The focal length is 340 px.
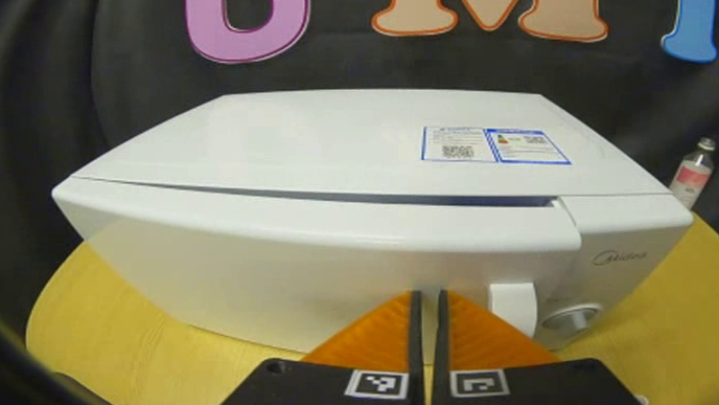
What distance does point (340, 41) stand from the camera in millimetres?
456

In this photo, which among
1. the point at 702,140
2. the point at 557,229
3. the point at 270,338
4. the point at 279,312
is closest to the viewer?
the point at 557,229

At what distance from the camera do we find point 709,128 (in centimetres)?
34.7

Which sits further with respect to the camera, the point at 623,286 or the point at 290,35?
the point at 290,35

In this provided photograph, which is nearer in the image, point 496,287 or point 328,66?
point 496,287

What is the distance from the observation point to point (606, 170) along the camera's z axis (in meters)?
0.154

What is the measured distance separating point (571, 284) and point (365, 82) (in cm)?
45.1

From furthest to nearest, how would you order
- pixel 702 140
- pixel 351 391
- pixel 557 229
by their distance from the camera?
1. pixel 702 140
2. pixel 557 229
3. pixel 351 391

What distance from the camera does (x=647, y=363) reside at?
21.5cm

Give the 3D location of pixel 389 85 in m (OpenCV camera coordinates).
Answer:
(0.041, -0.206, 0.489)

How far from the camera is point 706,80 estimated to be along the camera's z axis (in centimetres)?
29.2

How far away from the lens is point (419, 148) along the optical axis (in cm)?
19.6

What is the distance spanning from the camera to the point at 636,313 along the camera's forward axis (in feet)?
0.909

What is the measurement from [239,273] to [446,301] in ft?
0.351

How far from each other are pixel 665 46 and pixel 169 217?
0.649m

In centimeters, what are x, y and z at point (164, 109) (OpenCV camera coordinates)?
(-43.7, -20.8, 61.1)

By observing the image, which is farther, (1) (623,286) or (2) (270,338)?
(2) (270,338)

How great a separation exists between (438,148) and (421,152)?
12mm

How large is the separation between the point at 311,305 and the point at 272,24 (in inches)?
19.49

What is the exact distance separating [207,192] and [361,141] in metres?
0.102

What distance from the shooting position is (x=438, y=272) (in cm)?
13.5

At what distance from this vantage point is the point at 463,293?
0.145m

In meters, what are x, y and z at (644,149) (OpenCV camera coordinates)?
(0.521, -0.103, 0.443)
